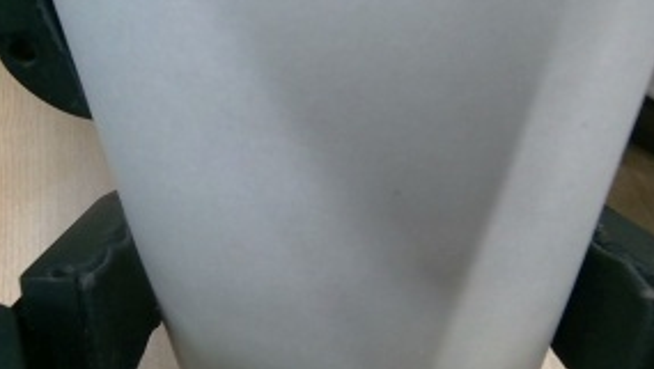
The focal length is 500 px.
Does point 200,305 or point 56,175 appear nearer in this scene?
point 200,305

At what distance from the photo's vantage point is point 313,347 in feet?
0.20

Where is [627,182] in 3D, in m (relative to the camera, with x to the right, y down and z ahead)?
(0.108, -0.001, 0.185)

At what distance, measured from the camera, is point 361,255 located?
0.05 metres

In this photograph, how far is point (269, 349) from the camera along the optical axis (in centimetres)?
6.3

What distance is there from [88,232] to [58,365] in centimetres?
1.9

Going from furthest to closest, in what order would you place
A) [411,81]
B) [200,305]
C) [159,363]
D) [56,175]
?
[56,175] > [159,363] > [200,305] > [411,81]

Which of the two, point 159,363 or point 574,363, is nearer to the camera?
point 574,363

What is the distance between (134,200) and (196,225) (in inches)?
0.40

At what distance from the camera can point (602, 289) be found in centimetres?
7.5

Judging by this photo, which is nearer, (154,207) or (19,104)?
(154,207)

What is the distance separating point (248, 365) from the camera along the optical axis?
6.6 cm

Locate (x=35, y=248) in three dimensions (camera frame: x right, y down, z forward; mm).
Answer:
(-109, 24, 179)

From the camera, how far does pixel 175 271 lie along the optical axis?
0.06 metres

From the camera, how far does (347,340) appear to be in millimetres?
61

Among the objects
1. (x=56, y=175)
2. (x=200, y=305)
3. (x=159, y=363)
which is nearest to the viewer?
(x=200, y=305)

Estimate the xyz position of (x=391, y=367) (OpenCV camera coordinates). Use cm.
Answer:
(0.8, 2.3, 6.3)

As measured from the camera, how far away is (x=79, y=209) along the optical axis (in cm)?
18.5

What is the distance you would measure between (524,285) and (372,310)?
19mm

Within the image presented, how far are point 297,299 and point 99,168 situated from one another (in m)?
0.16

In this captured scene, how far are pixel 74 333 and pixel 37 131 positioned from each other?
16.8 centimetres

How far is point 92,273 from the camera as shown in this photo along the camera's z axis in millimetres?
65
